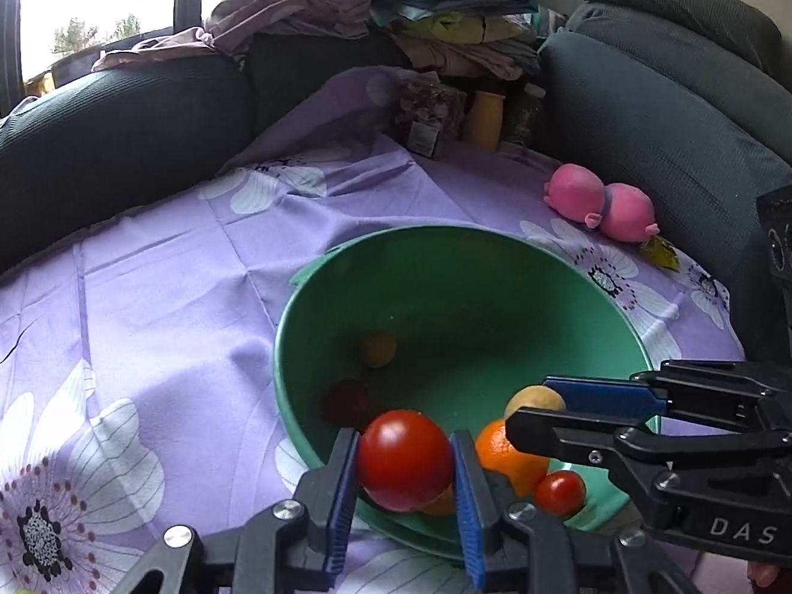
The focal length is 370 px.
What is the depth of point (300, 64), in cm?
41.3
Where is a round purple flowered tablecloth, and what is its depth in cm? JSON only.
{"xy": [167, 315], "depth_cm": 25.3}
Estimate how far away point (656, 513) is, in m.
0.072
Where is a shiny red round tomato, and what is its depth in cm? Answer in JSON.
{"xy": [404, 459], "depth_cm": 9.9}
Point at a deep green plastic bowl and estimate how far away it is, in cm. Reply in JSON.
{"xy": [468, 268], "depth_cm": 25.2}
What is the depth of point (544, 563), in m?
0.059
